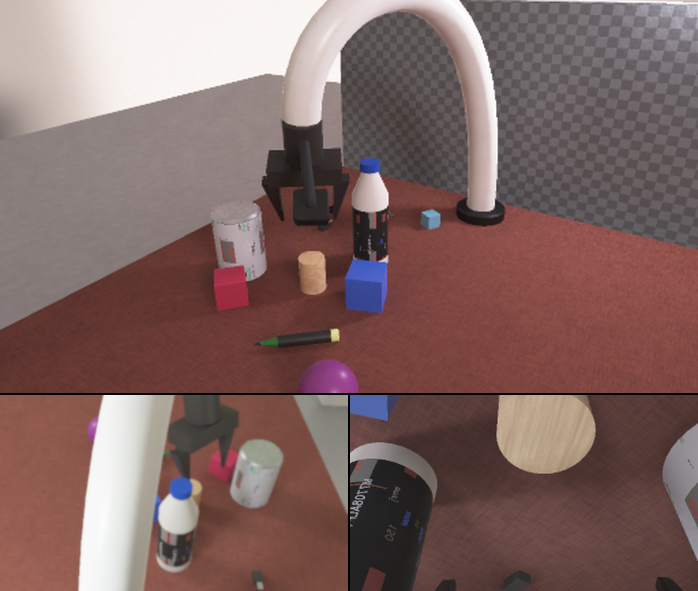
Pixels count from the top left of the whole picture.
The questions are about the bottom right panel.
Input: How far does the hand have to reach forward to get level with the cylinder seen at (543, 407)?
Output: about 3.6 centimeters
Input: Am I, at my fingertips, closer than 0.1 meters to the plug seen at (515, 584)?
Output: no
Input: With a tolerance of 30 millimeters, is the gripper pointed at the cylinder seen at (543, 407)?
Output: no
